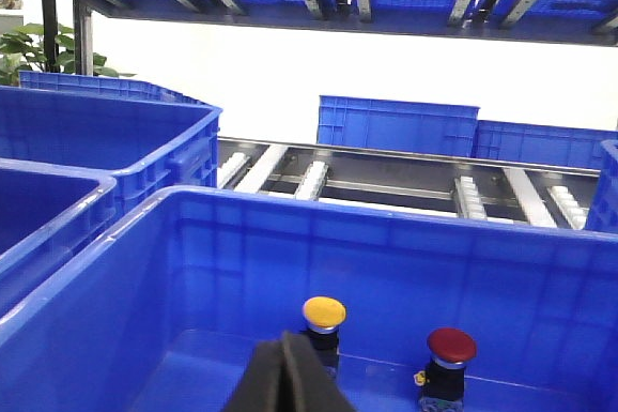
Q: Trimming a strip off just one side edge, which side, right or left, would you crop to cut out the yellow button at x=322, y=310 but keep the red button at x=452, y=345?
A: left
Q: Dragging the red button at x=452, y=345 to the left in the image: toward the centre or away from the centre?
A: toward the centre
